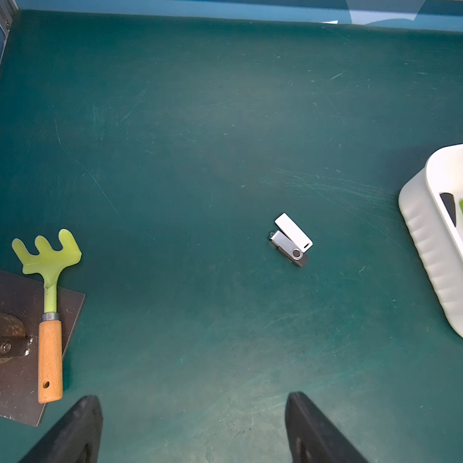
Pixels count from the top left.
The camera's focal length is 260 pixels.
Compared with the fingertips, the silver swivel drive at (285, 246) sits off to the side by 11.6 cm right.
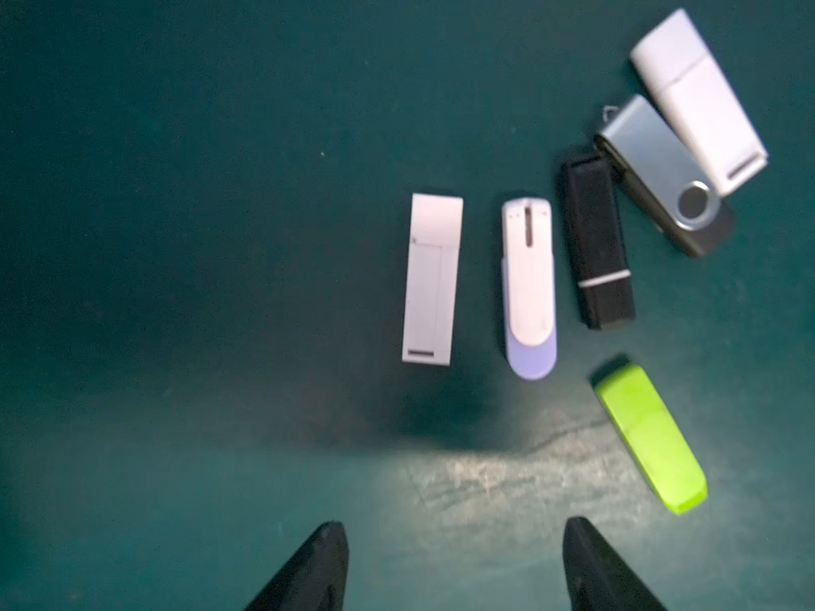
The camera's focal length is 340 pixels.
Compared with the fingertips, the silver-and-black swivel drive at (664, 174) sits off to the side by 7.1 cm right.
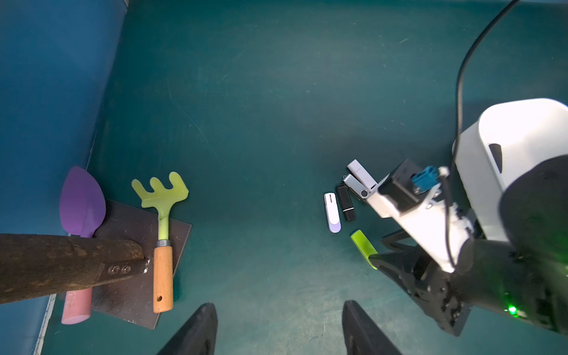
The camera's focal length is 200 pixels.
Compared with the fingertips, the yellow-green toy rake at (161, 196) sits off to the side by 18.5 cm left.
